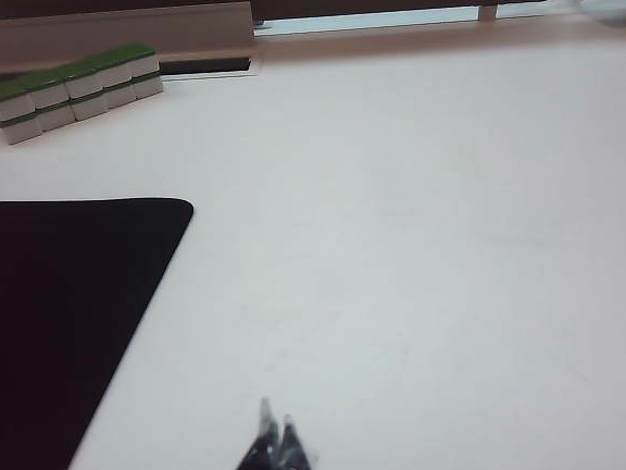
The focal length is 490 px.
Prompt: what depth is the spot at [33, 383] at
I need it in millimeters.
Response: That's 246 mm.

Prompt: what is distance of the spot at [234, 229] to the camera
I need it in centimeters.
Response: I'd estimate 34.2 cm.

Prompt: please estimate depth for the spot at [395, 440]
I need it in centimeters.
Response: I'd say 21.3 cm.

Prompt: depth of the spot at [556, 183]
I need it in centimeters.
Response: Approximately 35.7 cm.

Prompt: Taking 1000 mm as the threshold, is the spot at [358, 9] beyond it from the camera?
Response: No.

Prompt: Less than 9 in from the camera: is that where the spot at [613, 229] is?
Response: No.

